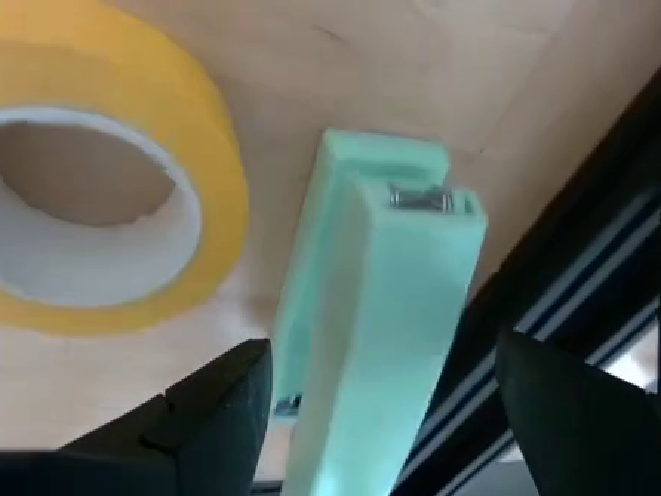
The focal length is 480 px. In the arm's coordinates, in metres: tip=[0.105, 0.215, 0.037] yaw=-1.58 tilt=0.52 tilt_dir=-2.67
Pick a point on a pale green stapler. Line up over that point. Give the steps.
Pale green stapler: pixel (372, 317)
Spot straight below the gripper: (383, 350)
Offset right in the image ≈ -0.003 m
Offset up in the image ≈ 0.010 m
Image right, in the arm's axes = (cos(yaw), sin(yaw)) = (cos(-1.58), sin(-1.58)) = (-0.009, -1.000)
Image up, in the arm's axes = (-sin(yaw), cos(yaw)) = (1.000, -0.009)
Move = offset right × image right + offset up × image up = -0.003 × (-0.009, -1.000) + 0.010 × (1.000, -0.009) = (0.010, 0.003) m
Target = tip + move = (0.105, 0.215) + (0.010, 0.003) = (0.115, 0.218) m
Distance to move = √(0.010² + 0.003²) = 0.010 m
Lined up already (within 0.02 m)? 0.010 < 0.02, so yes
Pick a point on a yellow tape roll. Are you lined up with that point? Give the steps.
Yellow tape roll: pixel (55, 165)
Spot straight below the gripper: (383, 350)
Offset right in the image ≈ -0.063 m
Offset up in the image ≈ 0.032 m
Image right, in the arm's axes = (cos(yaw), sin(yaw)) = (cos(-1.58), sin(-1.58)) = (-0.009, -1.000)
Image up, in the arm's axes = (-sin(yaw), cos(yaw)) = (1.000, -0.009)
Move = offset right × image right + offset up × image up = -0.063 × (-0.009, -1.000) + 0.032 × (1.000, -0.009) = (0.033, 0.063) m
Target = tip + move = (0.105, 0.215) + (0.033, 0.063) = (0.138, 0.278) m
Distance to move = √(0.033² + 0.063²) = 0.071 m
Lined up (within 0.02 m)? 0.071 ≥ 0.02, so no
